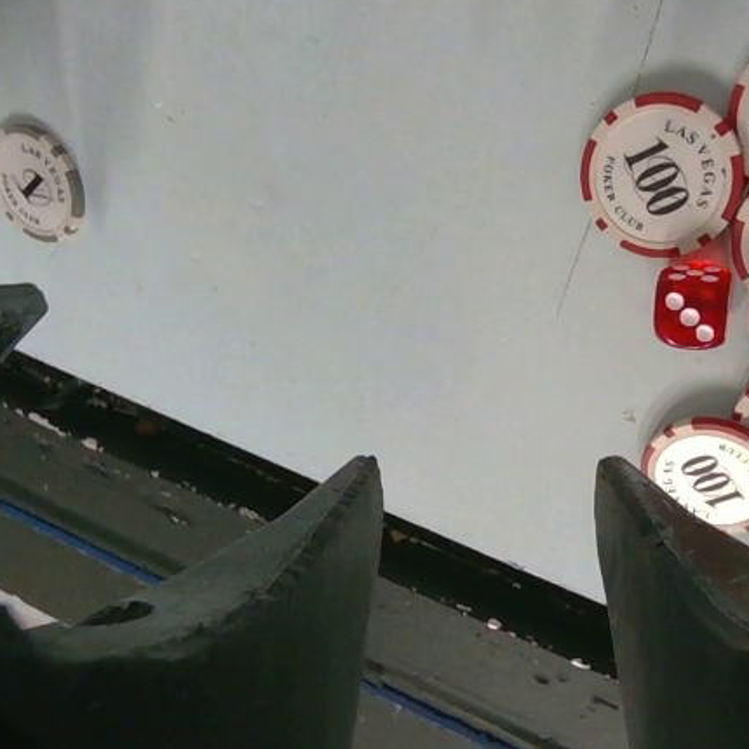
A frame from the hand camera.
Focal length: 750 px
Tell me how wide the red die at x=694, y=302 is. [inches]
0.7in.
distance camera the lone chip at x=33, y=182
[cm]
25.9cm.
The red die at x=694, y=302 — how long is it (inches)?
1.0in.
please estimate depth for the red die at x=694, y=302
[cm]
18.1cm.
